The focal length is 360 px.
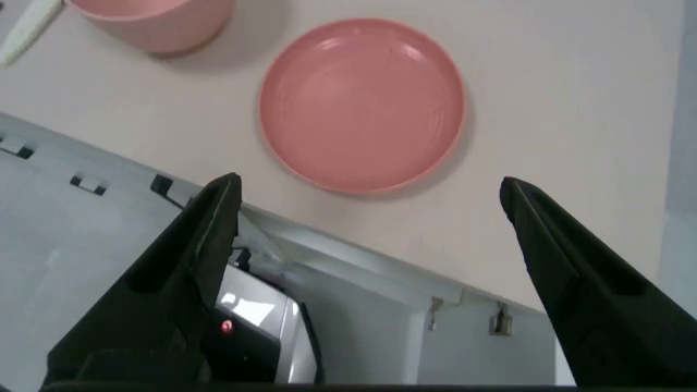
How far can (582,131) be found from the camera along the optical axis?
0.322 meters

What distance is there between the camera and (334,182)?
300 mm

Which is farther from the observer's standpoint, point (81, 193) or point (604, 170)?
point (81, 193)

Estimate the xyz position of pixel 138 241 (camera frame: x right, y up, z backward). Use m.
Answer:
(-0.652, -0.145, -1.116)

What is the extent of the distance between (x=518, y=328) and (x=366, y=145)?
223mm

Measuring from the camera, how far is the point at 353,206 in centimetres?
29.9

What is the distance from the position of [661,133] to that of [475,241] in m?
0.210

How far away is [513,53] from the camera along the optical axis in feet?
1.171

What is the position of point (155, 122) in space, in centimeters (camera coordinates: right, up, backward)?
(-17.7, 6.7, -32.9)

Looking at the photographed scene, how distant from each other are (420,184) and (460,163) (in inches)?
1.60

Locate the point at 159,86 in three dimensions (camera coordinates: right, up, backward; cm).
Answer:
(-18.1, 10.5, -34.4)

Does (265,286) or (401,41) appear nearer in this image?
(401,41)

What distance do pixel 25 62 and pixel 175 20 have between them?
0.641 feet

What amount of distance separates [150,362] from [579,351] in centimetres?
9.3

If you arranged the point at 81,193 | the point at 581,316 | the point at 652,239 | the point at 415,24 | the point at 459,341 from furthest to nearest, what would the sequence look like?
the point at 81,193 → the point at 459,341 → the point at 415,24 → the point at 652,239 → the point at 581,316

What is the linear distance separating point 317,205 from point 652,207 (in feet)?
0.934

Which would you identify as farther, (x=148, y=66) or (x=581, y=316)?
(x=148, y=66)

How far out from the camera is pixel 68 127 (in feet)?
1.079

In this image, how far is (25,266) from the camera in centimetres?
112.8

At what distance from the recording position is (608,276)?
8.6 cm

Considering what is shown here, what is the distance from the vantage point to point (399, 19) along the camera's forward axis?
14.73 inches

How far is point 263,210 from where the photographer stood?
303mm

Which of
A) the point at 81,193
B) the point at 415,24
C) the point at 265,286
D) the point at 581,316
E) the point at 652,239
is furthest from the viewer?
the point at 81,193
